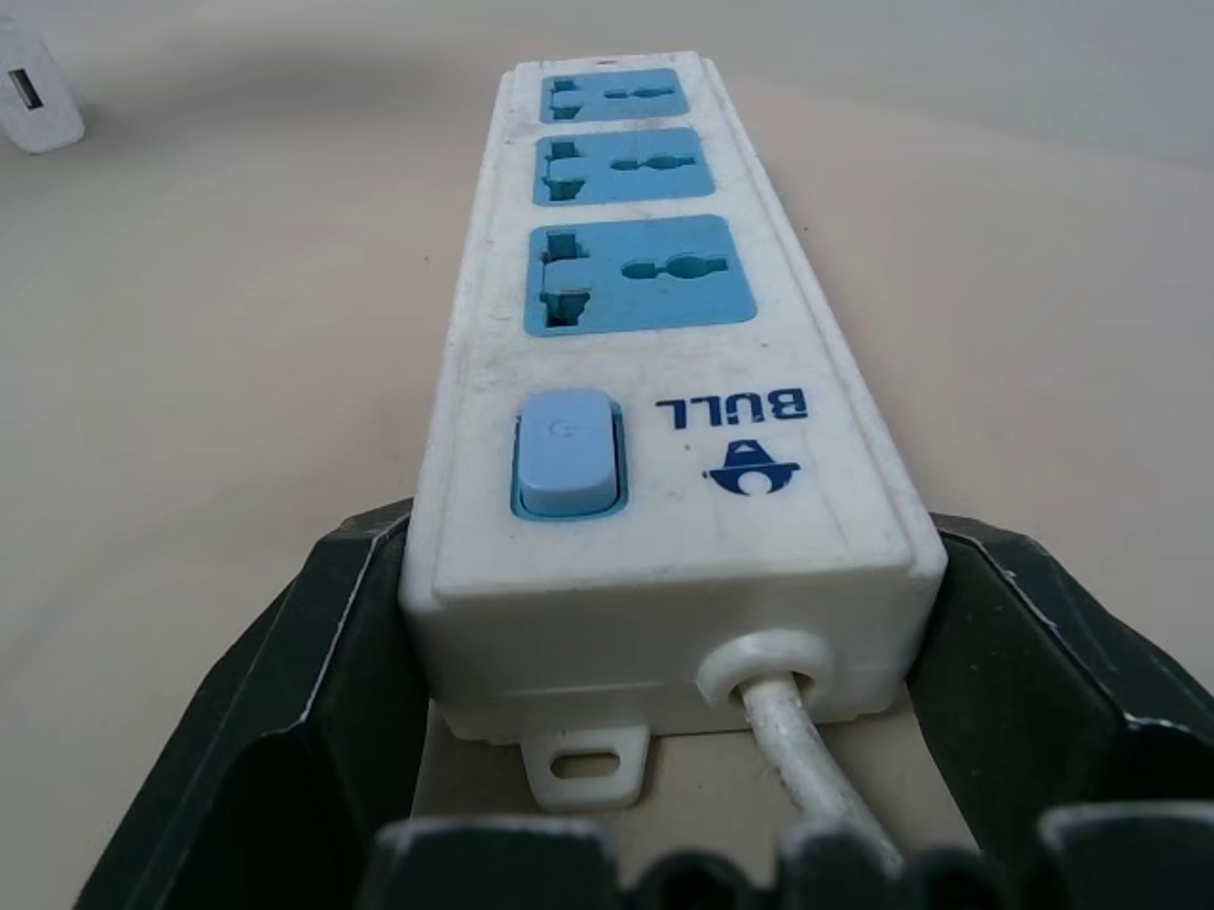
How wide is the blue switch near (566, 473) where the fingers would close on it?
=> 10 mm
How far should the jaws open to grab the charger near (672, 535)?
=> 57 mm
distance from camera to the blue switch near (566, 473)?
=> 78 mm
